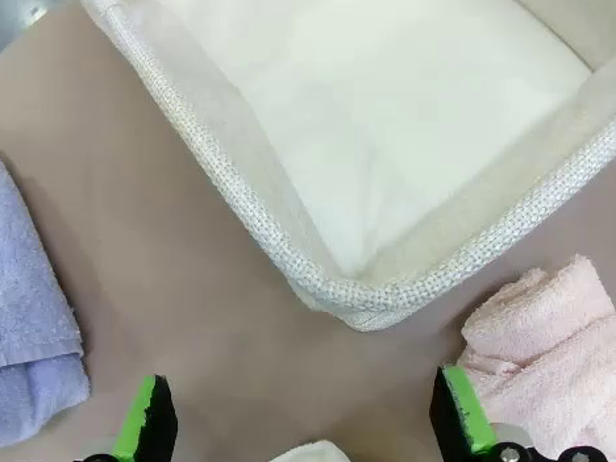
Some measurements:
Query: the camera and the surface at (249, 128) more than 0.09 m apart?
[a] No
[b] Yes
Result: b
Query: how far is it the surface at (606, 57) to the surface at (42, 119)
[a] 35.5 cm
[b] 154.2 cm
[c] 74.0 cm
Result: a
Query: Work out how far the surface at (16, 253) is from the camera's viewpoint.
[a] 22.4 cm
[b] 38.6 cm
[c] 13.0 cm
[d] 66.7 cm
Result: a
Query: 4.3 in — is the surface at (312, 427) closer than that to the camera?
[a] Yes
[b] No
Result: b
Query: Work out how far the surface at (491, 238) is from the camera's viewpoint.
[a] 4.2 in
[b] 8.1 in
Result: a
